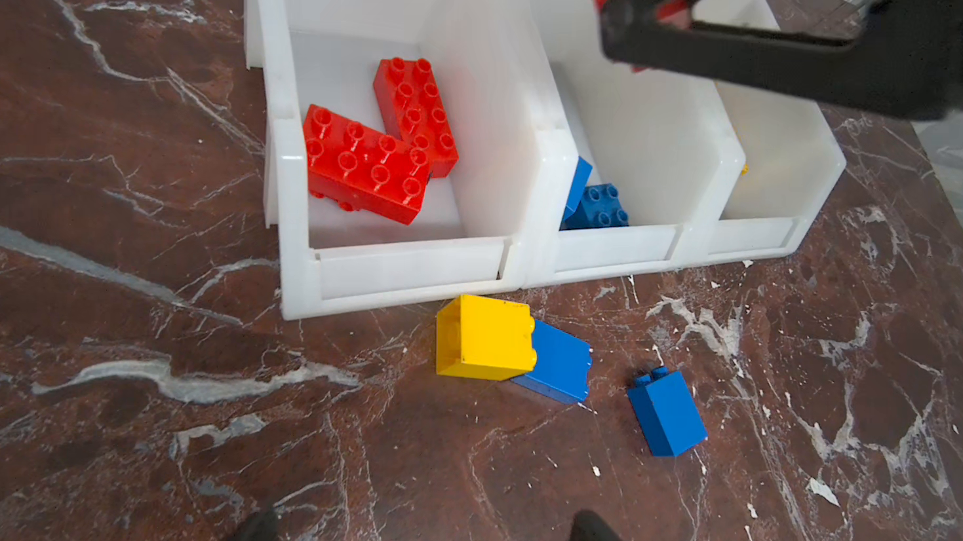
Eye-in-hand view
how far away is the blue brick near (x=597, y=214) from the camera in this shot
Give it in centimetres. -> About 27.3cm
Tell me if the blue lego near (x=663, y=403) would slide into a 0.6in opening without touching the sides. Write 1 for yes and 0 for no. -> 0
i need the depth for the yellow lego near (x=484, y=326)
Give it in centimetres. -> About 21.2cm
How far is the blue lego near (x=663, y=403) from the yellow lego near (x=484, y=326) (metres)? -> About 0.126m
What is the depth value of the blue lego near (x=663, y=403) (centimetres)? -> About 25.6cm
